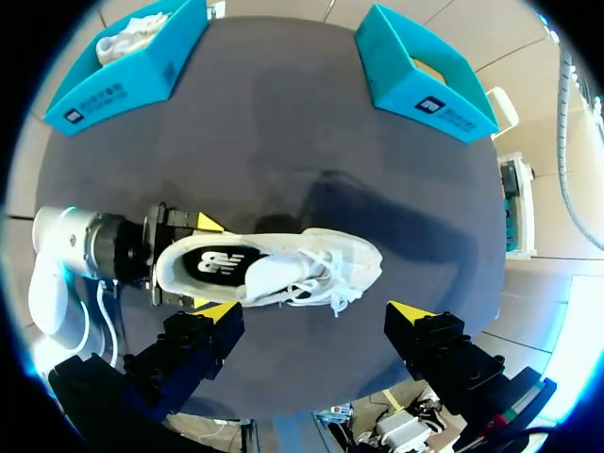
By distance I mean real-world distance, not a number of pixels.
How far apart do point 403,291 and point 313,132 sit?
33.8cm

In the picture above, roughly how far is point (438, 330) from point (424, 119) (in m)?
0.470

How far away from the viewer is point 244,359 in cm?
27.0

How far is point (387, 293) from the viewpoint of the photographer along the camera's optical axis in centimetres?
34.2

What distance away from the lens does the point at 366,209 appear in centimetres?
33.0

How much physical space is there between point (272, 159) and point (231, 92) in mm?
159

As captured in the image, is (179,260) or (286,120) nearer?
(179,260)

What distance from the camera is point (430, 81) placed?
22.8cm

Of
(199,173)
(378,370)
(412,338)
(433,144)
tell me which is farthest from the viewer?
(433,144)

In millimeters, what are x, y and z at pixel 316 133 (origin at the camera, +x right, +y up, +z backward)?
(3, 168, -308)

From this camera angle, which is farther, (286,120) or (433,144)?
(433,144)

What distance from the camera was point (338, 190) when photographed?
31.7 centimetres

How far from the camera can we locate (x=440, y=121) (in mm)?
353

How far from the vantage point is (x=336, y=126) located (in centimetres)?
31.8

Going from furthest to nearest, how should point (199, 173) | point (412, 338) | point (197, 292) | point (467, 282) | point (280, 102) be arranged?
point (467, 282)
point (280, 102)
point (199, 173)
point (197, 292)
point (412, 338)

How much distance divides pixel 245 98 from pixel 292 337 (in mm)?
415

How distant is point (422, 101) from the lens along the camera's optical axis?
294 mm

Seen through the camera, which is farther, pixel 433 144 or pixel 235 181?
pixel 433 144

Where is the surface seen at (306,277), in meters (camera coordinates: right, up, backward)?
(-0.009, -0.047, -0.203)

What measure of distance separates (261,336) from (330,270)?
0.175 m

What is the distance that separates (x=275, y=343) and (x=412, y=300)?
11.13 inches

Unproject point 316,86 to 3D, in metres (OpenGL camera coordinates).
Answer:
(0.003, 0.283, -0.309)

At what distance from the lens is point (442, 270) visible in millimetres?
387
